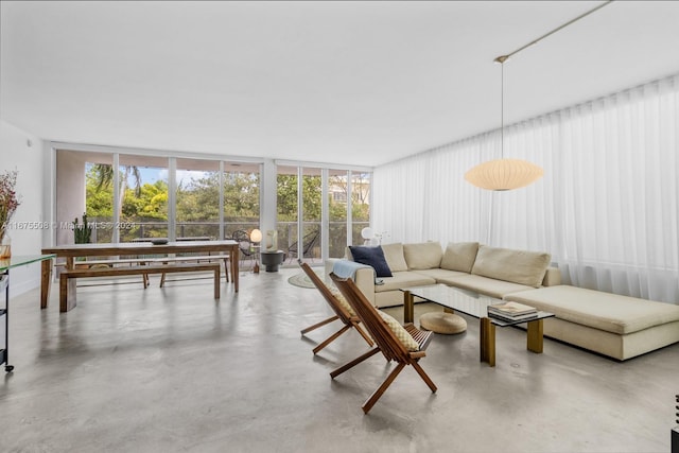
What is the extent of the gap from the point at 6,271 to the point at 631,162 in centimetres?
556

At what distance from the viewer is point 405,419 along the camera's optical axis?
1843 mm

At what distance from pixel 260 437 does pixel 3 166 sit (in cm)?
539

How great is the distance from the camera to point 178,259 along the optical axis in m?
5.00

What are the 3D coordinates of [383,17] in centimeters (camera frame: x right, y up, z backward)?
(30, 144, -228)

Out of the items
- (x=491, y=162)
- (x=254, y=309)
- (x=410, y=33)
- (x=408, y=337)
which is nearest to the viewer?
(x=408, y=337)

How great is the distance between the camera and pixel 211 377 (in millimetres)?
2350

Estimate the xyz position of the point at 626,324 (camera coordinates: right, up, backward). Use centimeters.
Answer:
(217, -74, -250)

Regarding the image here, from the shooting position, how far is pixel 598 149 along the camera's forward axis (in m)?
3.79

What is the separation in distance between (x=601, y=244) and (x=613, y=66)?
1.87m

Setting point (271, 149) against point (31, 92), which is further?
point (271, 149)

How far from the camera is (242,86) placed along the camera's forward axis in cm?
343

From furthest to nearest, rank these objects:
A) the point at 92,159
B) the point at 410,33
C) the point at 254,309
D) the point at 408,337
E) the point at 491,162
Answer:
the point at 92,159, the point at 254,309, the point at 491,162, the point at 410,33, the point at 408,337

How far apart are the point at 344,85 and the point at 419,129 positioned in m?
2.07

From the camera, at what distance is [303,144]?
19.8ft

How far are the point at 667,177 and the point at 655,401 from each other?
2.34m

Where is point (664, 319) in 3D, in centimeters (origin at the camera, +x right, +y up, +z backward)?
(269, -77, -274)

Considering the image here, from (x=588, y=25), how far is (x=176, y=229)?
6811 millimetres

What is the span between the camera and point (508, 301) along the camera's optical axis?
10.2 ft

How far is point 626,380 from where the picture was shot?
2.30m

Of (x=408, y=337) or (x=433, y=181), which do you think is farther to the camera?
(x=433, y=181)

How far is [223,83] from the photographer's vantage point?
3.36 meters

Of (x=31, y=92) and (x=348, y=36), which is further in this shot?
(x=31, y=92)
